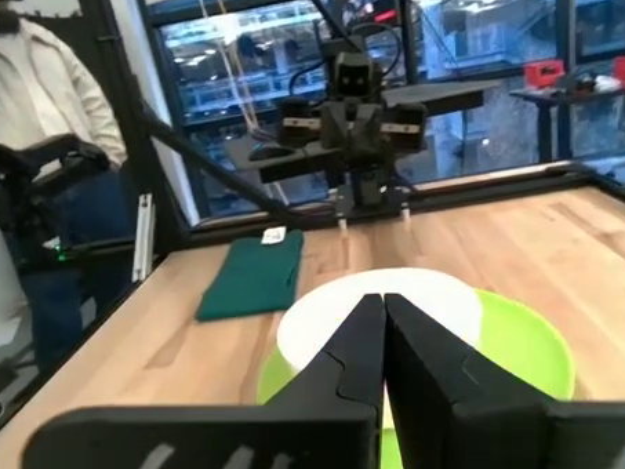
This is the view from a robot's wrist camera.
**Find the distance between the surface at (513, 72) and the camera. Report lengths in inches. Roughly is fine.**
138 in.

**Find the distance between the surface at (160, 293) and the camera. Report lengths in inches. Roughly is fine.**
25 in.

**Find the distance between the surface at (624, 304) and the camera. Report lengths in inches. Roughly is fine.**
16 in.

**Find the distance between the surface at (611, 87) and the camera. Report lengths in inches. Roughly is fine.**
84 in.

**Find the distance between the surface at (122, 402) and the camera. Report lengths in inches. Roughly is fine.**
16 in.

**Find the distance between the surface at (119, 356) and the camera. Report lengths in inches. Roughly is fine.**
19 in.

